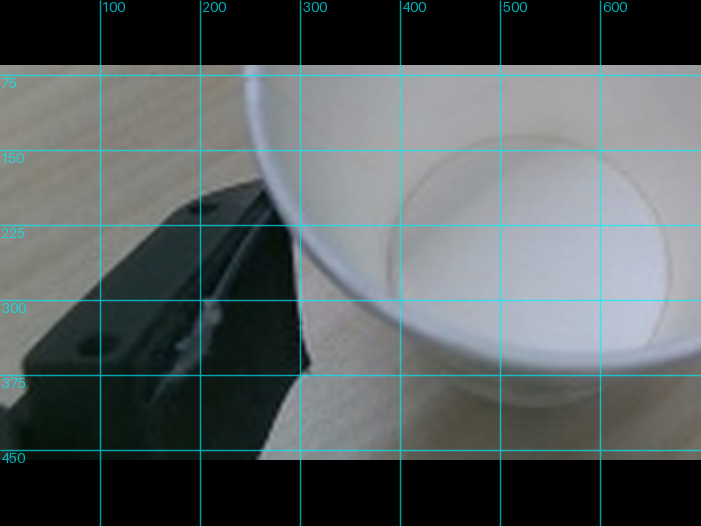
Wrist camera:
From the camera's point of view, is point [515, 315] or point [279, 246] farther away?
point [515, 315]

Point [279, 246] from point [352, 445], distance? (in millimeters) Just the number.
77

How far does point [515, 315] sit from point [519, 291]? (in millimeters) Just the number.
4

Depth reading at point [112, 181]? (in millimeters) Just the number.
185

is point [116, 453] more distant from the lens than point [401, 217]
No.

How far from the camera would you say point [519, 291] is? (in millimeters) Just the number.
157

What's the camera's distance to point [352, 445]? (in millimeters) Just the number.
163

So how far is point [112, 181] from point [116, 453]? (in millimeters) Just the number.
120

